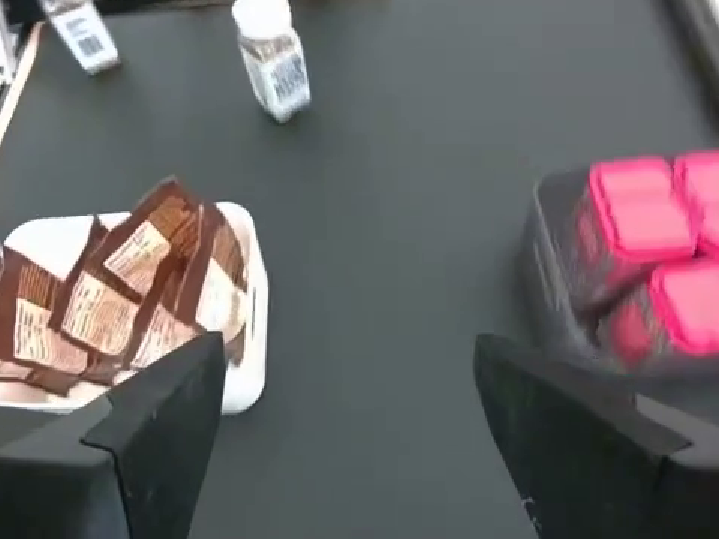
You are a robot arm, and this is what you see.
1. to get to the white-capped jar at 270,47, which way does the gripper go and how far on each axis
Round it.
left by 2 inches, then up by 4 inches, then forward by 14 inches
